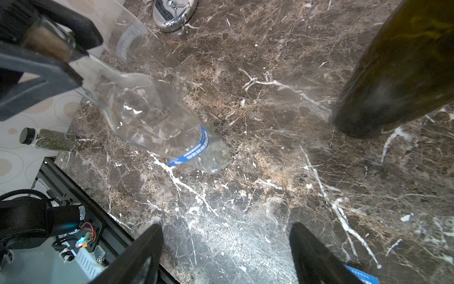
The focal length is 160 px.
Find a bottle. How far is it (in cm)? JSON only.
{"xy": [46, 139], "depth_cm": 44.7}
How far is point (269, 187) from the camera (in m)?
0.270
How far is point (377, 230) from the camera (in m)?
0.209
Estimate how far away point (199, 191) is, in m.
0.316
